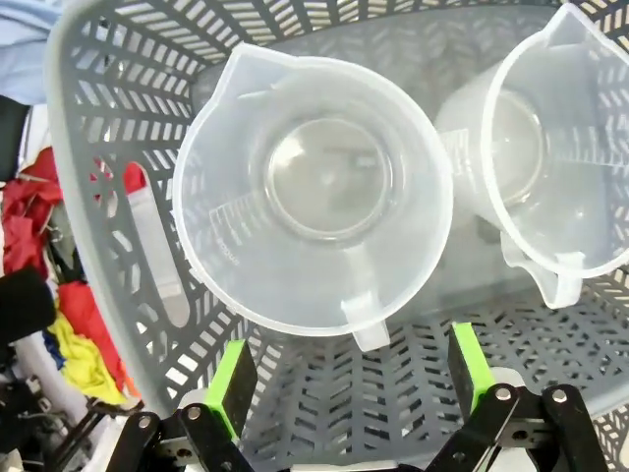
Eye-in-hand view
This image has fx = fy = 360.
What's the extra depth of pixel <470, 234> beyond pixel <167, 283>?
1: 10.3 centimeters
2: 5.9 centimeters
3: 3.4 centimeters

2

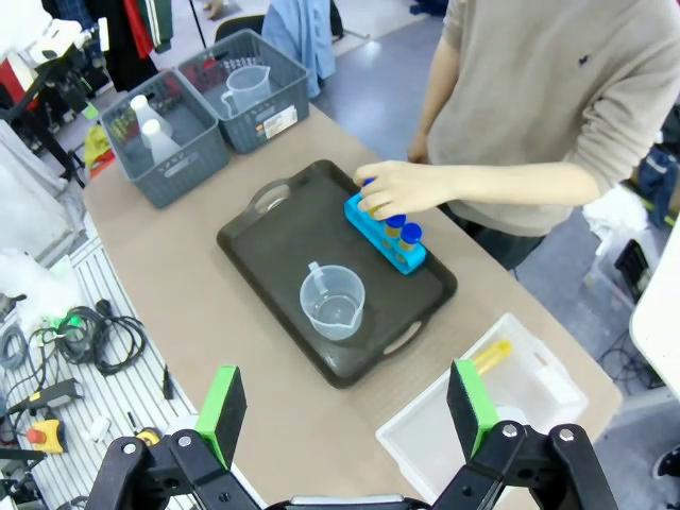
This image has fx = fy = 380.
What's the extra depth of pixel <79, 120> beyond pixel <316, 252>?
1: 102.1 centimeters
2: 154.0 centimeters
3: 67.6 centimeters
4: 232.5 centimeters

2

